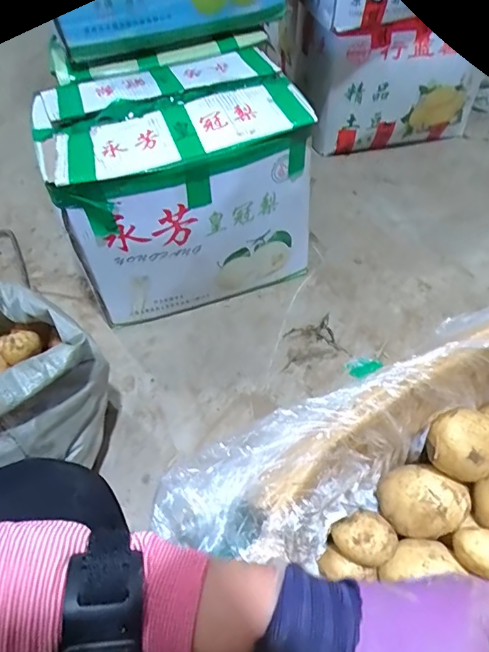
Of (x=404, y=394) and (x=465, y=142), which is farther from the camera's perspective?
(x=465, y=142)

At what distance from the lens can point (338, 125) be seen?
4.659ft

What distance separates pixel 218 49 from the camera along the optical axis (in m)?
1.092

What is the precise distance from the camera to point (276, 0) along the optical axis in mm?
1112

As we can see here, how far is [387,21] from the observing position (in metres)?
1.201

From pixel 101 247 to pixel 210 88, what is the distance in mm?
382

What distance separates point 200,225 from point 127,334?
0.998 ft

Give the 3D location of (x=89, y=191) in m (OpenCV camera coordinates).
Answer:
(-0.258, -0.225, 0.807)

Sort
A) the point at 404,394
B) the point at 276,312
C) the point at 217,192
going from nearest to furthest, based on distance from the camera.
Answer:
the point at 404,394
the point at 217,192
the point at 276,312

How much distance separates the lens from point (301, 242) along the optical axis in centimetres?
105.7

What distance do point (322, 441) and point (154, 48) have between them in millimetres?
1027

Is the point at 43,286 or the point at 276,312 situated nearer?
the point at 276,312

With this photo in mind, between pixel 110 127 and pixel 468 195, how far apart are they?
0.956 meters

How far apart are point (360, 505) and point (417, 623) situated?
0.354 metres

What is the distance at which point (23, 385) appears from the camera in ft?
1.900

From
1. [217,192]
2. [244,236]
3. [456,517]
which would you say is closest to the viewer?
[456,517]

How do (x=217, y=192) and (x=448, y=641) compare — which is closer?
(x=448, y=641)

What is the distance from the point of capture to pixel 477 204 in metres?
1.290

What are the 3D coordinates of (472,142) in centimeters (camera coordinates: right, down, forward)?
(71.2, -57.3, 151.2)

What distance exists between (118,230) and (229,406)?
37.8cm

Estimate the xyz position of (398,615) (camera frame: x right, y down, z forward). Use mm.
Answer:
(72, 136, 227)

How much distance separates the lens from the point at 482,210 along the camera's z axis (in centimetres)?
127.0

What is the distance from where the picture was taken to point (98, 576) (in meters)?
0.230
